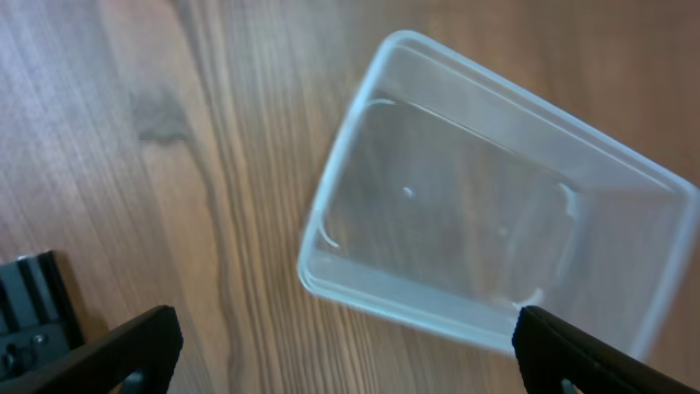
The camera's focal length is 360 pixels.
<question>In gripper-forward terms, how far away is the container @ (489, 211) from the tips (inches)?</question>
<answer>about 10 in</answer>
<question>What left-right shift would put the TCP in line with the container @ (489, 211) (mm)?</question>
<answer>right 142 mm</answer>
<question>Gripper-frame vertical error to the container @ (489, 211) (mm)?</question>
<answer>down 100 mm</answer>
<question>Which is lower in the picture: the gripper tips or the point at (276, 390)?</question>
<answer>the point at (276, 390)</answer>
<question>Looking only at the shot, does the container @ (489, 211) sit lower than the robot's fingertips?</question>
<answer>no</answer>
